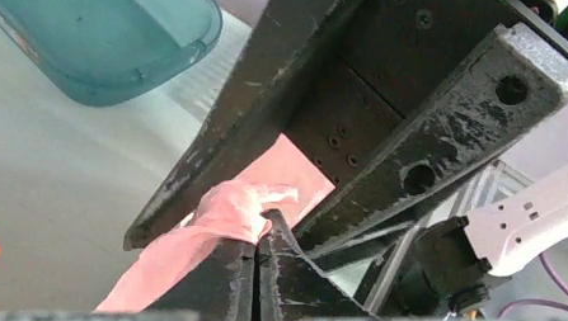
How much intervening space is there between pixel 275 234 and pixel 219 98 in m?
0.059

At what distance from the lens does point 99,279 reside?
0.557 meters

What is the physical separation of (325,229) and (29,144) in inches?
21.59

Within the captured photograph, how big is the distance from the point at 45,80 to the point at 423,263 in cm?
50.0

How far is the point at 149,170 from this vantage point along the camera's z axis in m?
0.650

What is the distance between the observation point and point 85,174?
61.8 centimetres

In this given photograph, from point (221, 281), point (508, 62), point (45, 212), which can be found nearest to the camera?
point (221, 281)

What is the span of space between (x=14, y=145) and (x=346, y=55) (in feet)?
1.785

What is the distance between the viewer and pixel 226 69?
79.1 centimetres

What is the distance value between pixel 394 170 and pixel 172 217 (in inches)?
2.80

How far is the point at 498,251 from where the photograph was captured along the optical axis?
0.520 metres

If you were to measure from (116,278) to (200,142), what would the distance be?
0.443m

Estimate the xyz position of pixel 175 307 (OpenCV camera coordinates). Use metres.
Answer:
(-0.016, 0.022, 0.082)

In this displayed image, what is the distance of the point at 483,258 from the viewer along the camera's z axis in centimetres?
53.0

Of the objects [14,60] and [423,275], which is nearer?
[423,275]

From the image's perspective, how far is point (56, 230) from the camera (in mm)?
570

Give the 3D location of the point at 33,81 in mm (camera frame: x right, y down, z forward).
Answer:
(-313, -98, 667)

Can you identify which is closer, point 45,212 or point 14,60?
point 45,212

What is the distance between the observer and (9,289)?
1.713ft

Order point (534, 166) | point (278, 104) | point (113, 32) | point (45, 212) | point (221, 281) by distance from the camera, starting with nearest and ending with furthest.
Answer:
1. point (221, 281)
2. point (278, 104)
3. point (45, 212)
4. point (113, 32)
5. point (534, 166)

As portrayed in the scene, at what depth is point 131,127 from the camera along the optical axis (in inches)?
26.64

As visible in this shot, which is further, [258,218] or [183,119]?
[183,119]

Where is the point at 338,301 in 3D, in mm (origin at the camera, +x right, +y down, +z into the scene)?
(8, 22, 85)
